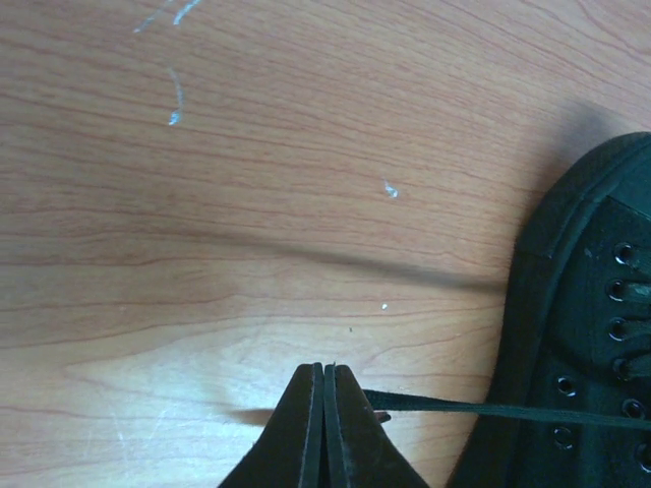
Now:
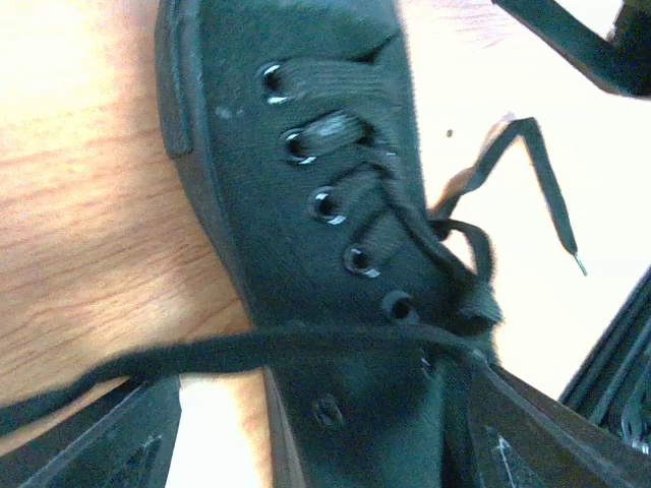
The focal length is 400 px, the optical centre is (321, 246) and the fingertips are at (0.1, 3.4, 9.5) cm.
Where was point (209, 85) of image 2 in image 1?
[586, 235]
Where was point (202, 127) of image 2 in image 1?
[567, 252]
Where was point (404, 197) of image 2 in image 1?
out of view
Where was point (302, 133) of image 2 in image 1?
[624, 285]
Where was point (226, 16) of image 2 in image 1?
[618, 211]
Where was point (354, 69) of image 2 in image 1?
out of view
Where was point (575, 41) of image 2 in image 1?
out of view
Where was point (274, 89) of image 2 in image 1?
[620, 256]
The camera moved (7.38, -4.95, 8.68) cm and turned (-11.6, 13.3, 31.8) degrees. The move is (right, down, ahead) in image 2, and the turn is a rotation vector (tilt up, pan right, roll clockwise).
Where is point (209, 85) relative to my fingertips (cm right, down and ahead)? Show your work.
Match in image 1: (586, 235)
Lens distortion: small
Corrected for the turn = (586, 235) rotated by (11.6, -13.3, -31.8) degrees = (420, 53)
Disparity in x = 420 − 209 = 211 px
Pixels from centre = 420 − 321 = 99 px
Depth = (focal length × move right − pixels from centre × move ahead) / disparity = (400 × 7.38 − 99 × 8.68) / 211 = (2952 − 859.32) / 211 = 2092.68 / 211 = 9.9 cm
Right of the camera = (x − centre x) × depth / focal length = (209 − 321) × 9.9 / 400 = -2.8 cm
Down from the camera = (y − centre y) × depth / focal length = (85 − 246) × 9.9 / 400 = -4.0 cm
From the fingertips = (right, down, depth) − fingertips = (-2.8, -4.0, 9.9) − (0.1, 3.4, 9.5) = (-2.9, -7.4, 0.4) cm
If I closed now, would that point be between the fingertips? no
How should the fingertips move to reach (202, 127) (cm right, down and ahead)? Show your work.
Match in image 1: (567, 252)
Lens distortion: small
Corrected for the turn = (567, 252) rotated by (11.6, -13.3, -31.8) degrees = (413, 77)
Disparity in x = 413 − 202 = 211 px
Pixels from centre = 413 − 321 = 92 px
Depth = (focal length × move right − pixels from centre × move ahead) / disparity = (400 × 7.38 − 92 × 8.68) / 211 = (2952 − 798.56) / 211 = 2153.44 / 211 = 10.2 cm
Right of the camera = (x − centre x) × depth / focal length = (202 − 321) × 10.2 / 400 = -3.0 cm
Down from the camera = (y − centre y) × depth / focal length = (127 − 246) × 10.2 / 400 = -3.0 cm
From the fingertips = (right, down, depth) − fingertips = (-3.0, -3.0, 10.2) − (0.1, 3.4, 9.5) = (-3.1, -6.4, 0.7) cm
If I closed now, would that point be between the fingertips? no
